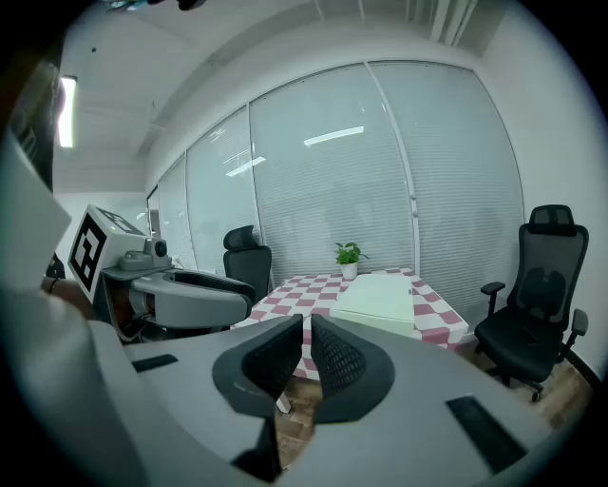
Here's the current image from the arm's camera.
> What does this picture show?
A gripper with dark jaws faces a table with a pink and white checkered cover in an office with glass partitions, blinds and black office chairs.
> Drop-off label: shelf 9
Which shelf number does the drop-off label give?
The label gives shelf 9.
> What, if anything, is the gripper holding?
The gripper is not holding anything.
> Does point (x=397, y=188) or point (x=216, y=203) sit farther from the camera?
point (x=216, y=203)
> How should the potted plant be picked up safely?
Grip it gently by its pot and keep it upright, without squeezing the leaves.
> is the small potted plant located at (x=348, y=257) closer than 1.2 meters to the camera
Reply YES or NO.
YES
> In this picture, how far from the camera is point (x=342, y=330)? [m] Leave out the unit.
0.076
